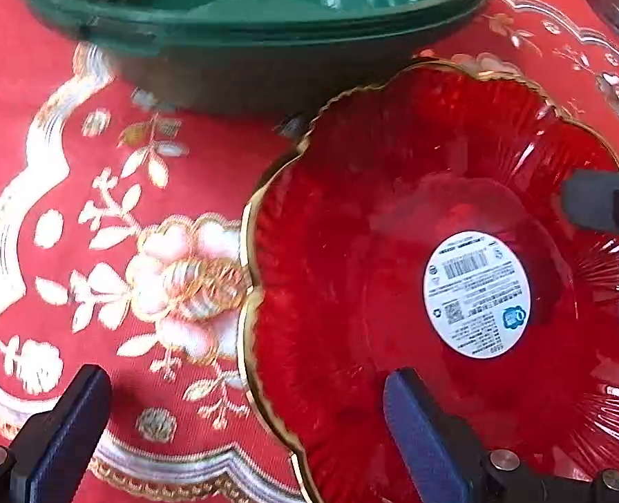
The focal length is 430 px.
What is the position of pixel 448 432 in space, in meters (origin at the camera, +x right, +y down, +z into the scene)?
(0.032, 0.039, 0.085)

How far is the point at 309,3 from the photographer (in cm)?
16.6

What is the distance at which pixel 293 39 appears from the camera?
3.33 inches

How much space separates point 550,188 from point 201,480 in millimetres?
154

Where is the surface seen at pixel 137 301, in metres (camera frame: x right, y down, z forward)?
(-0.051, 0.015, 0.119)

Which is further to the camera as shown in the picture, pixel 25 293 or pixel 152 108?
pixel 152 108

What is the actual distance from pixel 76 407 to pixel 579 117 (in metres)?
0.230

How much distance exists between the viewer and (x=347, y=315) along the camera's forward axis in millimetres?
125

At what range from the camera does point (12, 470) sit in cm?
5.8

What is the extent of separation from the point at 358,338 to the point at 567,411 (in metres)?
0.086

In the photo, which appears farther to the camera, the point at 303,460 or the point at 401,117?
the point at 401,117

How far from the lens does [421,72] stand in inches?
5.05

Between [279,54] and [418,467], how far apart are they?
98mm

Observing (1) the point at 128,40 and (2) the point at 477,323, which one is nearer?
(1) the point at 128,40

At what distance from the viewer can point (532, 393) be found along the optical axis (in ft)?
0.414

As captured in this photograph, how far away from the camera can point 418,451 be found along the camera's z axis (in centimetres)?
9.0

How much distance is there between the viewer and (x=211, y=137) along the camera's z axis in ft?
0.456

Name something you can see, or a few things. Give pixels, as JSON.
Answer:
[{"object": "red glass plate", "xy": [391, 244]}]
